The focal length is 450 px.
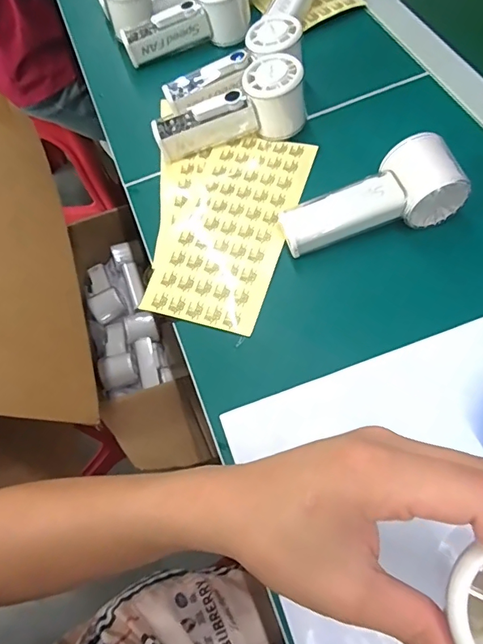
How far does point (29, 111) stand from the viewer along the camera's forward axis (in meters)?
0.99

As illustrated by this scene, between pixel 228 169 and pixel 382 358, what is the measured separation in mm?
245

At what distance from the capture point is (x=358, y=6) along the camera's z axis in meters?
0.56

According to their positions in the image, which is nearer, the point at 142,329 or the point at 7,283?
the point at 7,283

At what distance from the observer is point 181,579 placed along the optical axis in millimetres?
504

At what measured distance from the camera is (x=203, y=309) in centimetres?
38.7

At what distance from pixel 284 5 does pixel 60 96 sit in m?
0.61

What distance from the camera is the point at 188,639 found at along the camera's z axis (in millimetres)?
437

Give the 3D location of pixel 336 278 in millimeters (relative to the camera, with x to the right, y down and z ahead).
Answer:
(82, -37, 391)

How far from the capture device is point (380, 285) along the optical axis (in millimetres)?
382

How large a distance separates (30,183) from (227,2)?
0.31 metres

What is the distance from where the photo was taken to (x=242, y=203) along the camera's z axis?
1.417 feet

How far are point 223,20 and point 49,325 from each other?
1.360ft

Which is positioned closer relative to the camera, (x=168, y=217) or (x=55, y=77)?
(x=168, y=217)

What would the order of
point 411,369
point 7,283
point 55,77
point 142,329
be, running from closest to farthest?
1. point 411,369
2. point 7,283
3. point 142,329
4. point 55,77

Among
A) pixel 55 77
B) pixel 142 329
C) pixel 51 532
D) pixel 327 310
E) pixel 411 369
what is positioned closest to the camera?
pixel 51 532

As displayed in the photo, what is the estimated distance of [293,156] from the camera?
0.46 meters

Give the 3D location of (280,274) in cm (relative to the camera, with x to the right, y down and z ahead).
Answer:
(3.4, -4.1, 39.7)

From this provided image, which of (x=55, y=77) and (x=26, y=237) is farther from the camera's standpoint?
(x=55, y=77)

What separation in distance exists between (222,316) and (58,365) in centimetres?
17.4

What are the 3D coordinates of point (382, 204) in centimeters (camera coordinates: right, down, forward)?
(11.7, -9.8, 37.8)

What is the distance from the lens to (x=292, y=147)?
1.517 feet

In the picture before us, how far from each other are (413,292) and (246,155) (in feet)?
0.72
